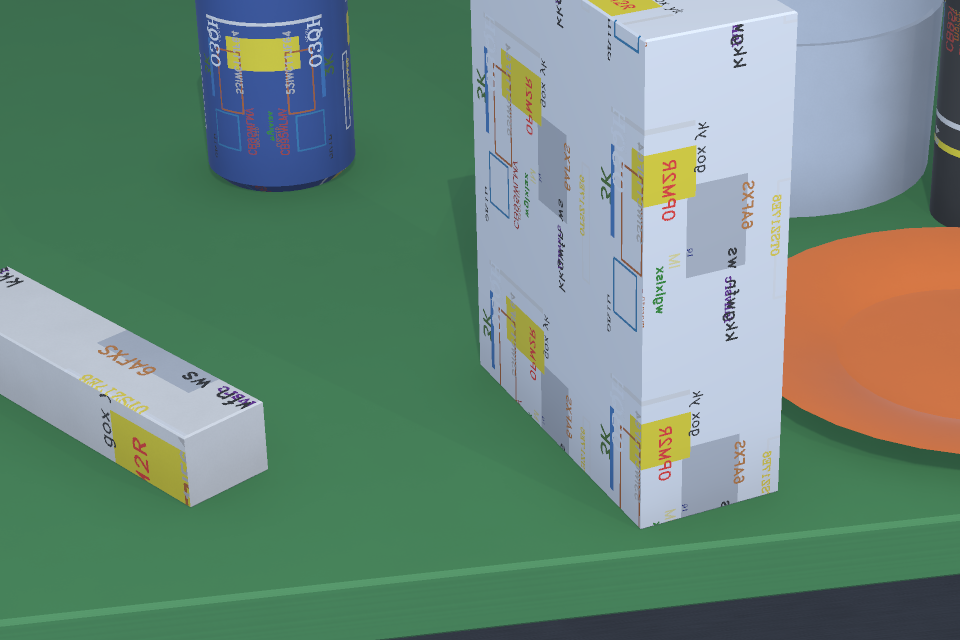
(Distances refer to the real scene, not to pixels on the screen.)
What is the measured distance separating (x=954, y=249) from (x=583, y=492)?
273 millimetres

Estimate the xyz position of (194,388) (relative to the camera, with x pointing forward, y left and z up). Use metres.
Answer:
(0.995, 0.121, -0.029)

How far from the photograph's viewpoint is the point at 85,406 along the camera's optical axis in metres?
1.009

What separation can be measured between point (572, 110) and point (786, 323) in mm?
208

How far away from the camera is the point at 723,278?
0.915 m

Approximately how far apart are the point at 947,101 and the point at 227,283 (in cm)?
36.9

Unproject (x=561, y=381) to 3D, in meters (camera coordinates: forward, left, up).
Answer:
(0.994, -0.035, -0.026)

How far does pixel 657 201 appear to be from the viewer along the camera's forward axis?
886mm

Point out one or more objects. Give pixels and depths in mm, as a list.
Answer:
- box [639,236]: 893 mm

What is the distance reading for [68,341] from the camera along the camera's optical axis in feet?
3.395

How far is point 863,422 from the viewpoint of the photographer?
3.272ft

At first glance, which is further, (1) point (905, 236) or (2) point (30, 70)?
(2) point (30, 70)

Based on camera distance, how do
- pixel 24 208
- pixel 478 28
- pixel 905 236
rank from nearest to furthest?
pixel 478 28 < pixel 905 236 < pixel 24 208

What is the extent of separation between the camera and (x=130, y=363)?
1.015 metres

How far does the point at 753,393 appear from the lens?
946 mm

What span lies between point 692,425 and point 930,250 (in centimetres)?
25.7

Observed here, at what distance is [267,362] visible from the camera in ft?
3.559

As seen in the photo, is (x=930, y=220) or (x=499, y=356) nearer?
(x=499, y=356)
